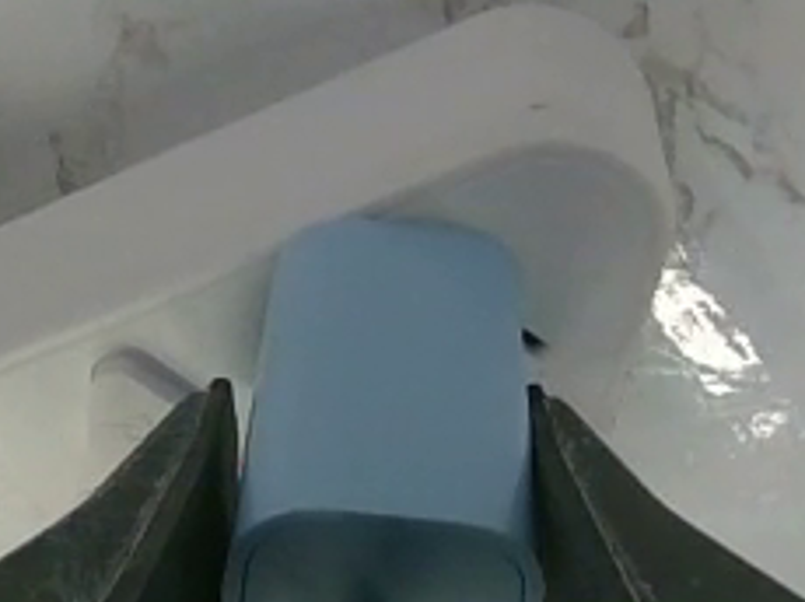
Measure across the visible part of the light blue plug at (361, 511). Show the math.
True size ≈ 2.5 cm
Endpoints: (244, 502), (527, 525)
Apparent size = √((527 − 244)² + (525 − 502)²) = 284 px
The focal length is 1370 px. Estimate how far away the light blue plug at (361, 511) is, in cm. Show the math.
Depth = focal length × true size ÷ apparent size = 1370 × 2.5 ÷ 284 = 12.1 cm
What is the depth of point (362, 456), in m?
0.12
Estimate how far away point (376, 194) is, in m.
0.15
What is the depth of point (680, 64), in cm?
17.7
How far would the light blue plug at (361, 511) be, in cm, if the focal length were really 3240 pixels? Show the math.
Depth = focal length × true size ÷ apparent size = 3240 × 2.5 ÷ 284 = 28.5 cm
